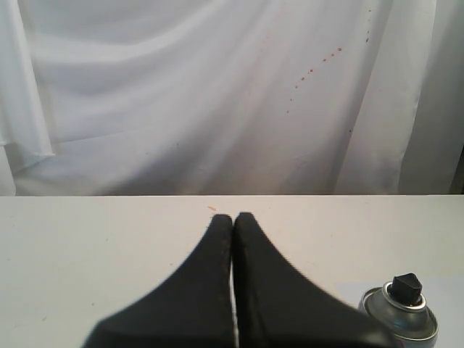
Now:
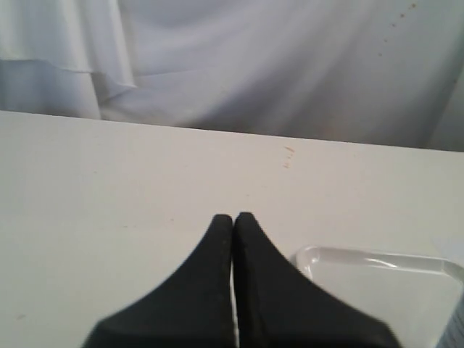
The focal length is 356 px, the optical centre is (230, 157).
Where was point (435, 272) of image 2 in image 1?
hidden
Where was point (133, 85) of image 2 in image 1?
[52, 153]
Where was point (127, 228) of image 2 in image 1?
[45, 318]
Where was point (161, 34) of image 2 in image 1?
[79, 104]
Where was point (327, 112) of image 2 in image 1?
[245, 166]
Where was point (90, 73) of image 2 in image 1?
[4, 146]
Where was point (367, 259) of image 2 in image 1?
hidden
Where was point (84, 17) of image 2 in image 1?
out of view
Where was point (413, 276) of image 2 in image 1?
hidden
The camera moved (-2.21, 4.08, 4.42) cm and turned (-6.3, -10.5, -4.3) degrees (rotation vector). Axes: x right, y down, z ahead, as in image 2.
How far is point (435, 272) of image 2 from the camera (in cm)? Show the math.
Same point in image 1: hidden, so can't triangulate
Depth: about 40.1 cm
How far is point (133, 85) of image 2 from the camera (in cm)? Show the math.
Same point in image 1: (52, 153)
Lens distortion: small
With the camera's turn undone = (52, 153) rotated by (6.3, 10.5, 4.3) degrees = (128, 105)
Disparity in y = 105 - 85 = 20 px
Pixels from centre = 105 - 157 = -52 px
Depth = (focal length * move down - pixels from centre * move ahead) / disparity = (356 * 4.08 - (-52) * 4.42) / 20 = (1452.48 - (-229.84)) / 20 = 1682.32 / 20 = 84.1 cm
